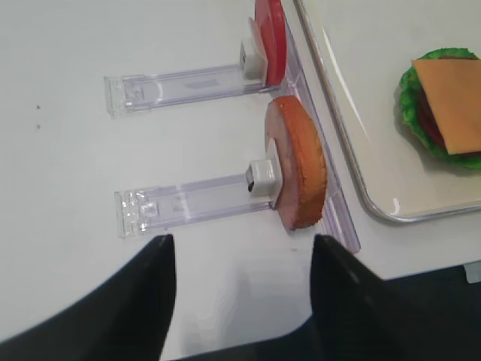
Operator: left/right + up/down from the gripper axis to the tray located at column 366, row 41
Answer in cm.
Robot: right by 13.1 centimetres, up by 4.9 centimetres
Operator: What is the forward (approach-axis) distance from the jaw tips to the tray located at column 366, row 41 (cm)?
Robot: 29.7 centimetres
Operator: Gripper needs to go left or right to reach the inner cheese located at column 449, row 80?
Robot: right
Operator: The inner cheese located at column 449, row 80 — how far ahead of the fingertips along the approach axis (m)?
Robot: 0.204 metres
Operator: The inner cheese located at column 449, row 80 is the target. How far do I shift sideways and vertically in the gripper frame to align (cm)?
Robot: right by 17.2 centimetres, up by 2.3 centimetres
